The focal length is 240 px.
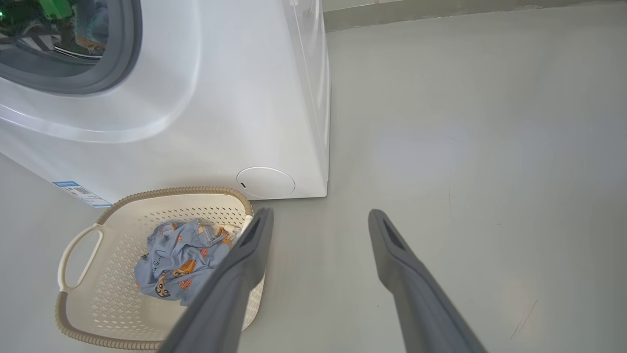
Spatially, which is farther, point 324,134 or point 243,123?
point 324,134

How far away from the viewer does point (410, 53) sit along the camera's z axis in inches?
28.40

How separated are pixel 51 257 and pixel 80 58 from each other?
50.0 centimetres

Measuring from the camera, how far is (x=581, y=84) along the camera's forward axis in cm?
53.8

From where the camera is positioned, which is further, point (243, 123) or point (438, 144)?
point (438, 144)

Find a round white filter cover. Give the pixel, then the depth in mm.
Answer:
[266,182], 432 mm

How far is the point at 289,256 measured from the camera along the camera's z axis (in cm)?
43.1

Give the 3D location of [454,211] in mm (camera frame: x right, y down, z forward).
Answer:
(249, 61, 425)

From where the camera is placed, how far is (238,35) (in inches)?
8.80

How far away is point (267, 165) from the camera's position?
39.1 cm

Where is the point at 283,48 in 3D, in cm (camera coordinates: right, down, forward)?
(-2.9, -12.4, 23.3)

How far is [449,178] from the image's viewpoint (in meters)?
0.46

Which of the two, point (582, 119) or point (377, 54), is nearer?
point (582, 119)

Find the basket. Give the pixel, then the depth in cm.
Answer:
(117, 274), 39.3 cm

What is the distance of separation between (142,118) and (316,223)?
32.3 cm

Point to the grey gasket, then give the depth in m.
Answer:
(127,59), 0.265 m

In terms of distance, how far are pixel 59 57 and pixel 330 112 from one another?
1.641 ft

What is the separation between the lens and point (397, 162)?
50.4cm

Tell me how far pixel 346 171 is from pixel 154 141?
13.61 inches

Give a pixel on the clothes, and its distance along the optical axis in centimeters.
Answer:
(180,260), 39.9 centimeters

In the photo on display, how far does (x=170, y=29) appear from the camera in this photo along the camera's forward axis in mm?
235
